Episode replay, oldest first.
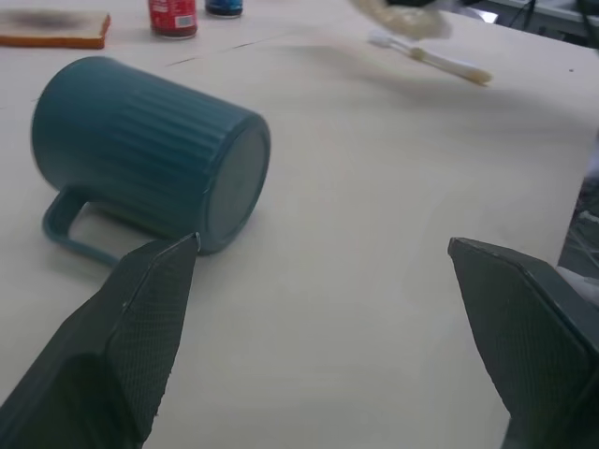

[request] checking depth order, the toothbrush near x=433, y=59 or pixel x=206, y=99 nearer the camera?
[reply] Pixel x=206, y=99.
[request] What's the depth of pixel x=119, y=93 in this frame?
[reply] 15.9 cm.
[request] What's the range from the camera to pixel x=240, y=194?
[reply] 17.7 cm.
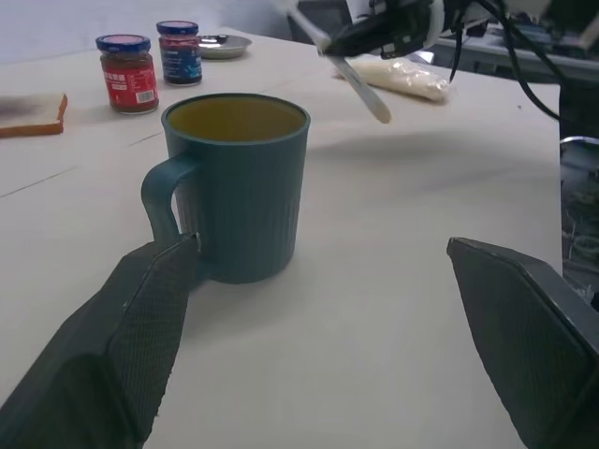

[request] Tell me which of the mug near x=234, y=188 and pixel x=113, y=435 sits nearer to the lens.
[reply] Pixel x=113, y=435.
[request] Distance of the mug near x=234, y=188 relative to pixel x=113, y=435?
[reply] 13.7 cm.
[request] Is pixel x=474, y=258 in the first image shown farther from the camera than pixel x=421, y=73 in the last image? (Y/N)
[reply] N.
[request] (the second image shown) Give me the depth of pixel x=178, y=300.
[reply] 8.4 cm.
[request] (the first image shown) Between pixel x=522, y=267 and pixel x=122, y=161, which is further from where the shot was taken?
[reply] Pixel x=122, y=161.
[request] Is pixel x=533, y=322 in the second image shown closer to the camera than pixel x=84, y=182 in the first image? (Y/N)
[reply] Y.
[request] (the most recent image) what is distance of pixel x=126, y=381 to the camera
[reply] 6.1 cm.
